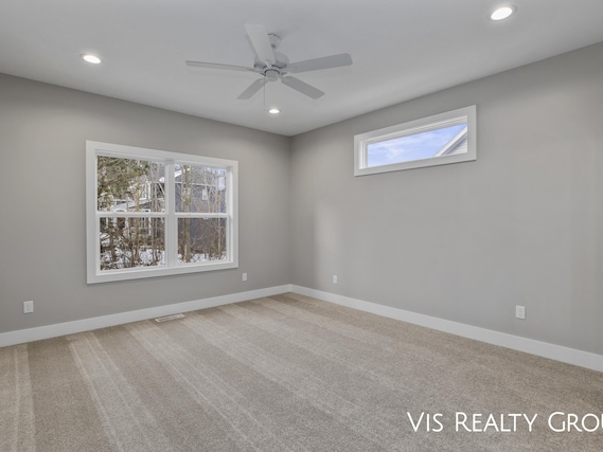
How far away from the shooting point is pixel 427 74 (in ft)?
10.8

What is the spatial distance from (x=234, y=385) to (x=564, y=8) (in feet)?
12.0

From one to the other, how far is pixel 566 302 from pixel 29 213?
5348mm

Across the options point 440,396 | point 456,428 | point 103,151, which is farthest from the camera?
point 103,151

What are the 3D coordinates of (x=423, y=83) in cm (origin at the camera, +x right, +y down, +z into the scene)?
(133, -156, 349)

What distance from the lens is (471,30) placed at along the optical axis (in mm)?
2495

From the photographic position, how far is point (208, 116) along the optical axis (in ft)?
15.3

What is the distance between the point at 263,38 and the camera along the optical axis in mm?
2138

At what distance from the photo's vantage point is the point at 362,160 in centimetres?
457

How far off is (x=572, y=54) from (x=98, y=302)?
18.0ft

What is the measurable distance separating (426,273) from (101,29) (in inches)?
155

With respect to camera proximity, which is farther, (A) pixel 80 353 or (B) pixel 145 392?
(A) pixel 80 353

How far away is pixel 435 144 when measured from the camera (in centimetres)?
382

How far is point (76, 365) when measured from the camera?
2862 millimetres

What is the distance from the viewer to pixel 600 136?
2.67m

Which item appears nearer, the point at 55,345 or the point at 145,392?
the point at 145,392

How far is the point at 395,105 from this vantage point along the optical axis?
13.6 ft

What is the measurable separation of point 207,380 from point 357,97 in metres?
3.43

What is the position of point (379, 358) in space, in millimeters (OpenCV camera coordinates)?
(732, 1233, 2979)

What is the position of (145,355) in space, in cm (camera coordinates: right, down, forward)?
(-148, 123, 309)

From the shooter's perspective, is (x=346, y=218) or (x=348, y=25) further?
(x=346, y=218)

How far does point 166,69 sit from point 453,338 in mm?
4065

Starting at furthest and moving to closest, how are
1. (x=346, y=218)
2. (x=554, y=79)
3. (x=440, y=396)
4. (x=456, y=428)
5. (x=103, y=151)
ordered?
(x=346, y=218), (x=103, y=151), (x=554, y=79), (x=440, y=396), (x=456, y=428)
